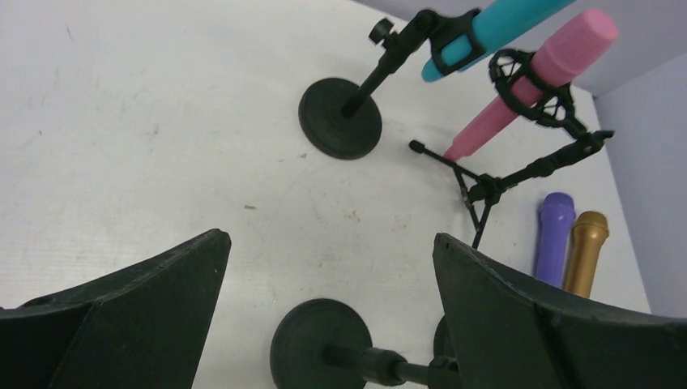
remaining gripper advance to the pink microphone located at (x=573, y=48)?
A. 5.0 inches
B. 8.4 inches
B.
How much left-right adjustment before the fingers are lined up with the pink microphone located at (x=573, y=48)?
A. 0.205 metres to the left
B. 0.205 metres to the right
B.
